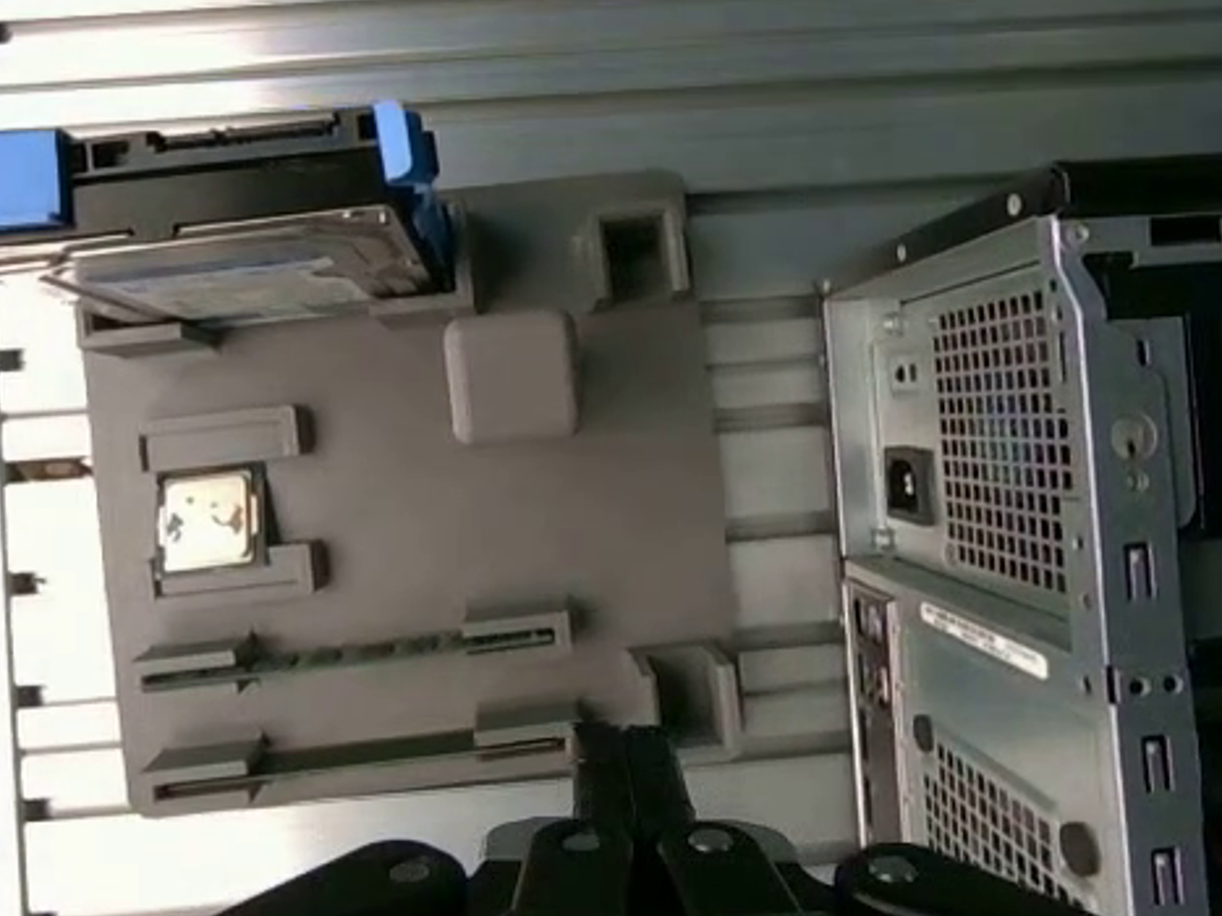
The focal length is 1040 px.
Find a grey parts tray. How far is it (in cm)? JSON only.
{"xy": [414, 537], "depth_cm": 36.4}
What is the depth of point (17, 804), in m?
0.363
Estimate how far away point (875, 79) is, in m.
0.384
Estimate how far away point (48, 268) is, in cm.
23.4
